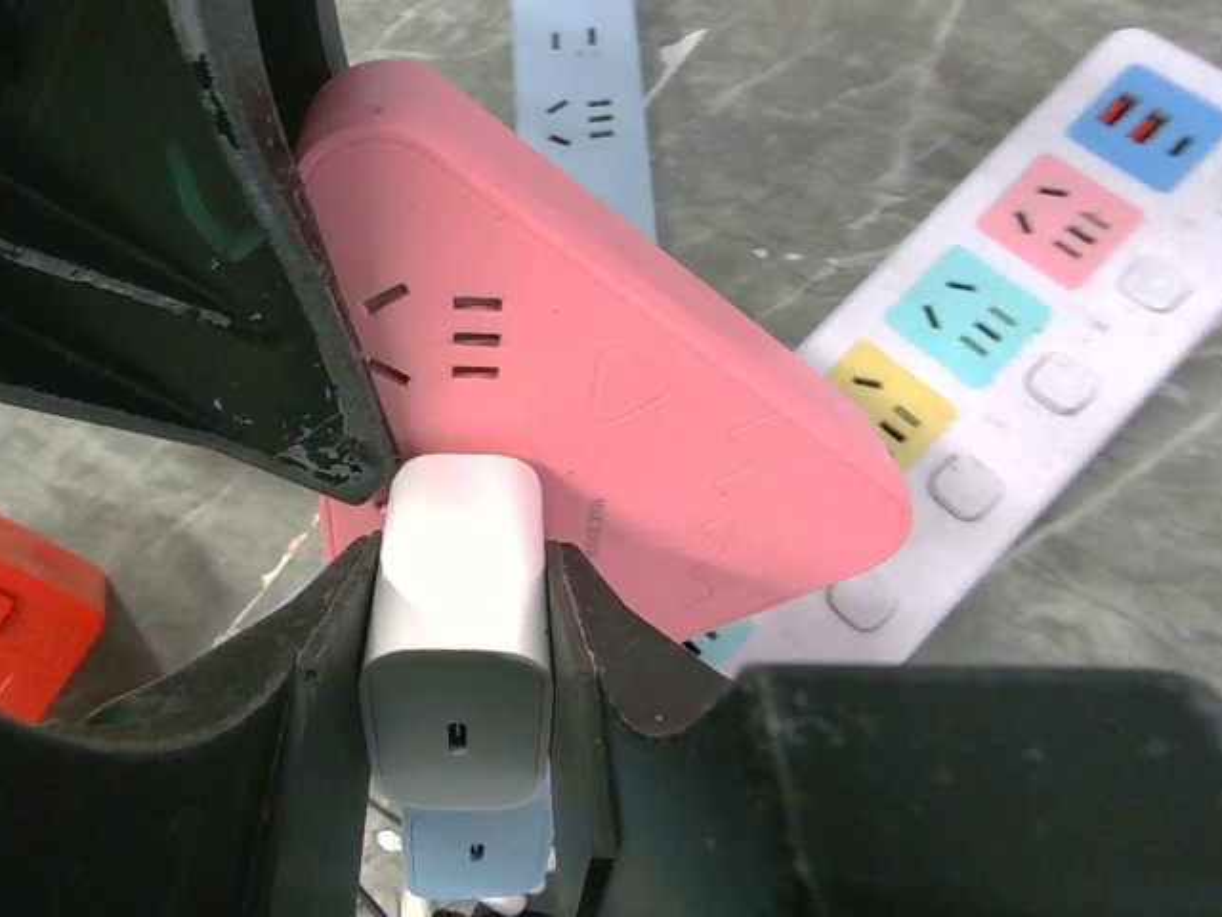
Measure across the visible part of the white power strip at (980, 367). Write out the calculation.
True span ≈ 7.7 cm
Edge pixels: (876, 272), (1084, 463)
Span in the image = sqrt((1084 - 876)^2 + (463 - 272)^2) = 282 px
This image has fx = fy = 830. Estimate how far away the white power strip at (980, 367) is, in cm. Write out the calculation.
Depth = focal length * true span / span in the image = 830 * 7.7 / 282 = 22.7 cm
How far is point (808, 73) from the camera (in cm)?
30.4
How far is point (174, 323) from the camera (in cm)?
11.8
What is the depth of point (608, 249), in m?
0.128
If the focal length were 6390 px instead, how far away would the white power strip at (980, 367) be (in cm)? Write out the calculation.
Depth = focal length * true span / span in the image = 6390 * 7.7 / 282 = 174.5 cm
